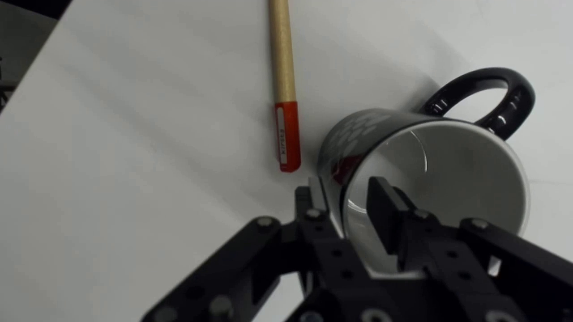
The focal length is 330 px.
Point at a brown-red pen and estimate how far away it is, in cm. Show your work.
Position in the image: (284, 85)
Opposite edges: (272, 86), (294, 85)
Size in pixels = √((294 - 272)² + (86 - 85)²) = 22 px
True size ≈ 1.5 cm
Distance = focal length · true size / size in pixels = 330 · 1.5 / 22 = 22.5 cm
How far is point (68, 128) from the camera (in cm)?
23.1
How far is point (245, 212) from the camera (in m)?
0.245
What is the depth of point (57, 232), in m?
0.246
